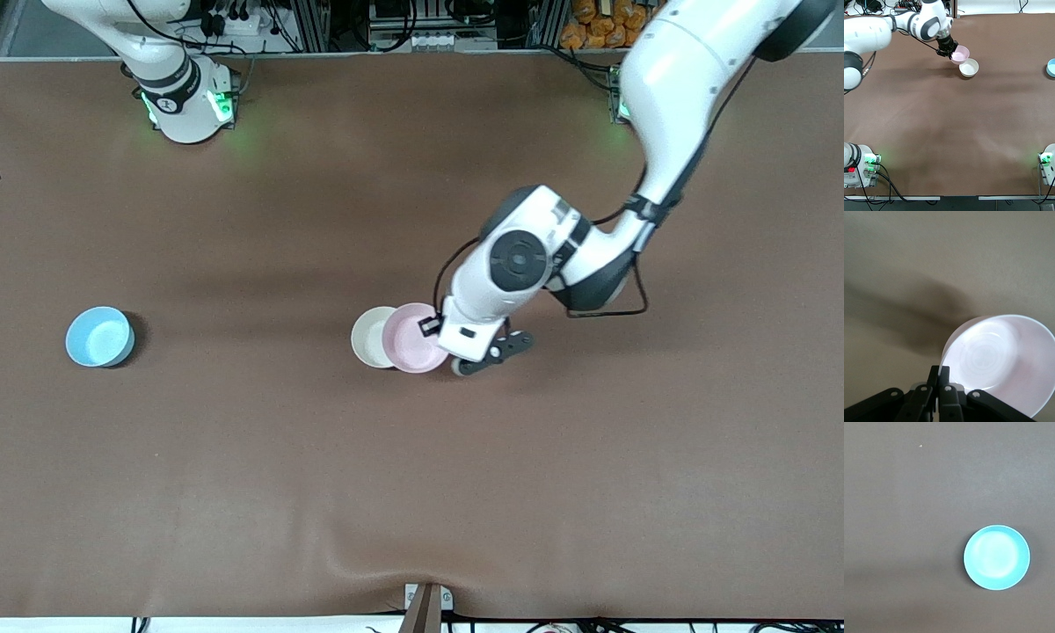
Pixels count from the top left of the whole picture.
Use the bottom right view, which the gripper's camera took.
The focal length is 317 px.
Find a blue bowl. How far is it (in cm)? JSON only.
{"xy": [996, 556], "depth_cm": 61.3}
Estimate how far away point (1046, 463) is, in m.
0.581
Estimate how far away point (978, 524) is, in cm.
60.5
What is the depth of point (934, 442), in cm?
58.3
